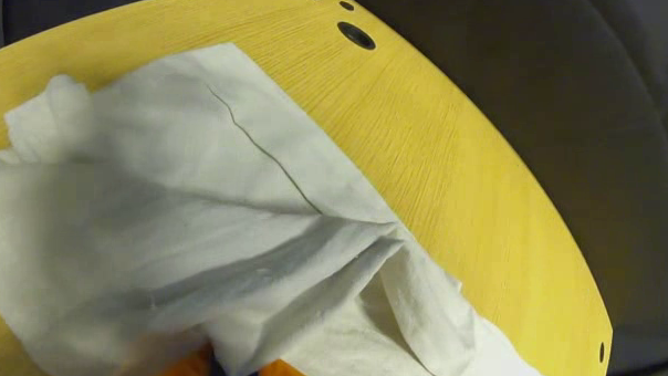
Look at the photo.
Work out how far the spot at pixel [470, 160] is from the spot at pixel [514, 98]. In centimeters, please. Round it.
about 20 centimeters
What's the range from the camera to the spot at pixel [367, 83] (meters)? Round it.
about 0.33 meters
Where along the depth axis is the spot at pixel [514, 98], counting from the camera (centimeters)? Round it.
about 48 centimeters
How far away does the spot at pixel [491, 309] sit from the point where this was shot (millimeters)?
about 270 millimeters
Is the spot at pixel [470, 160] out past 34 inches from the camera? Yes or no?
no
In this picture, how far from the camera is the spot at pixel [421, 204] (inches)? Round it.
about 11 inches
